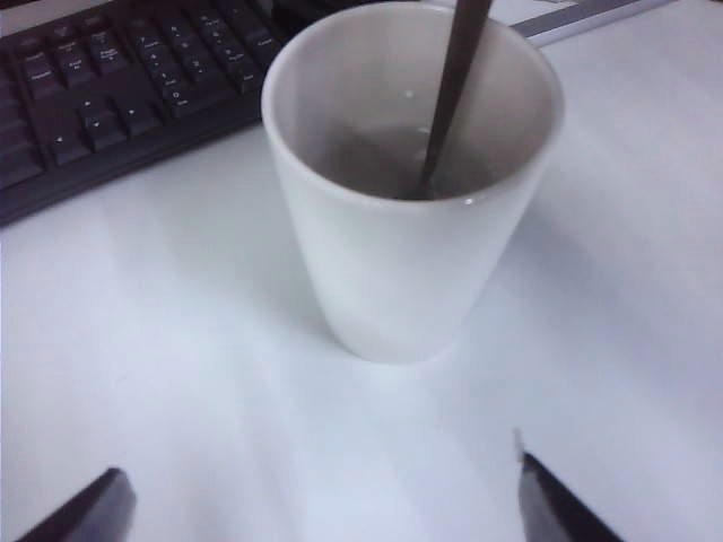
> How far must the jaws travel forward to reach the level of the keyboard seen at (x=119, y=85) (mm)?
229 millimetres
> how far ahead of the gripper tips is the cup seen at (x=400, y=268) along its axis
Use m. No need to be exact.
0.06 metres
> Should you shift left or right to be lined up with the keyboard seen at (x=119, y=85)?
left
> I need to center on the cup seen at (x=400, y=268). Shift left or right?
right
